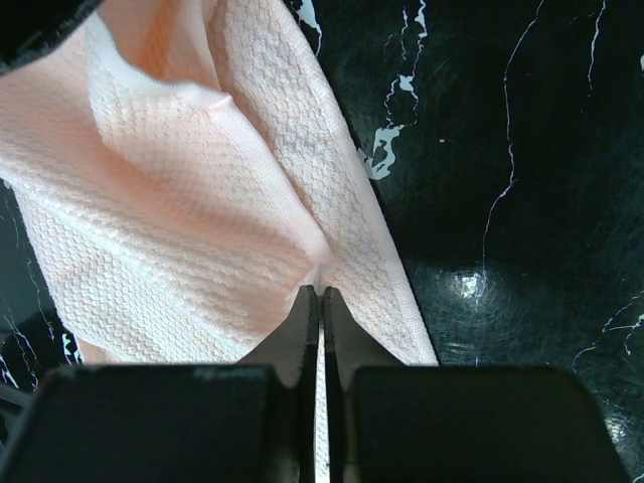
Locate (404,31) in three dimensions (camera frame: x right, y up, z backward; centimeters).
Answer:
(2.7, 7.4, -13.4)

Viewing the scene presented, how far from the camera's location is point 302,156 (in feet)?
0.52

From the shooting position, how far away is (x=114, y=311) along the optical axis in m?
0.23

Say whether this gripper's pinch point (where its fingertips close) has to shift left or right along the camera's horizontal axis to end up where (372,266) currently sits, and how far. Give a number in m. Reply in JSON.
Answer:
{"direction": "right", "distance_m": 0.022}

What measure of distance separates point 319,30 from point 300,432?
0.14 meters

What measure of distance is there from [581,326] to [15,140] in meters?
0.24

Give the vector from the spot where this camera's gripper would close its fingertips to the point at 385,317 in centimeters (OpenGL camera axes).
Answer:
(2.9, -1.3, -2.7)

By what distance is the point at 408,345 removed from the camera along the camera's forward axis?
0.18m

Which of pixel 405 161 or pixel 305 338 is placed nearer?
pixel 305 338

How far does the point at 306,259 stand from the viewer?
0.559 feet

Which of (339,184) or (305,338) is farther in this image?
(339,184)

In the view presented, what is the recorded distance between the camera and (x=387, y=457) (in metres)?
0.03

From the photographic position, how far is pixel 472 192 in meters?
0.15

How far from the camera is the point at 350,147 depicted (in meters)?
0.15

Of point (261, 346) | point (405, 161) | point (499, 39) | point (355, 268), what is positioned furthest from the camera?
point (355, 268)

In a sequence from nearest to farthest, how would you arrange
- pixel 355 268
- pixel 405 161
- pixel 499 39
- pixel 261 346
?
pixel 261 346, pixel 499 39, pixel 405 161, pixel 355 268

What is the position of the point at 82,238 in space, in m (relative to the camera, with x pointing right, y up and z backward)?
(-0.138, 0.004, -0.221)

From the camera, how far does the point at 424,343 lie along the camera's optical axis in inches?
6.87

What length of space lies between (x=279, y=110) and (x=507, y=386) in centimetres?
14.2

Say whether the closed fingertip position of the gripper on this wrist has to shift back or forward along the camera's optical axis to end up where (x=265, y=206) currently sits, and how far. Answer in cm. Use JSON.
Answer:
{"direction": "forward", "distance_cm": 2.0}

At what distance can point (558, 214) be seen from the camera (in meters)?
0.14

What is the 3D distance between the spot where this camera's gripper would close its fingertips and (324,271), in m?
0.02

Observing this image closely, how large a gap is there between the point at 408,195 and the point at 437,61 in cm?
4.8

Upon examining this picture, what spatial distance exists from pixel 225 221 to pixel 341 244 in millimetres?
52

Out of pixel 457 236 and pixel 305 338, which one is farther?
pixel 457 236

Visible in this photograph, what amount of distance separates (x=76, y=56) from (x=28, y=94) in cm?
2.8

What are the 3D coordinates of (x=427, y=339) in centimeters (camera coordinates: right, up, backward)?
(4.5, -4.1, -17.4)
